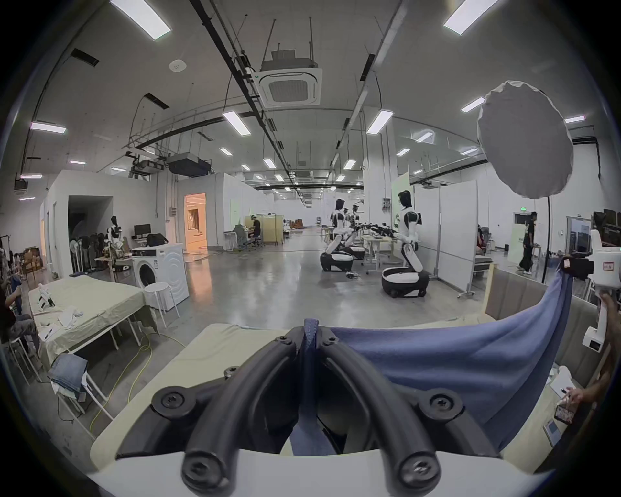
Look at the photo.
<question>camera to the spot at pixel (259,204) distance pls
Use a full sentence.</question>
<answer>The spot at pixel (259,204) sits 320.3 in from the camera.</answer>
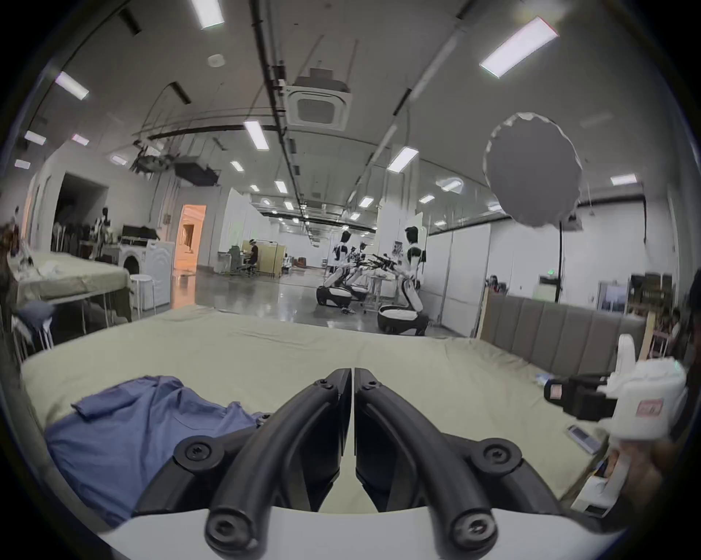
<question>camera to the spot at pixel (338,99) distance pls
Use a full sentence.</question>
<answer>The spot at pixel (338,99) sits 90.6 in from the camera.</answer>
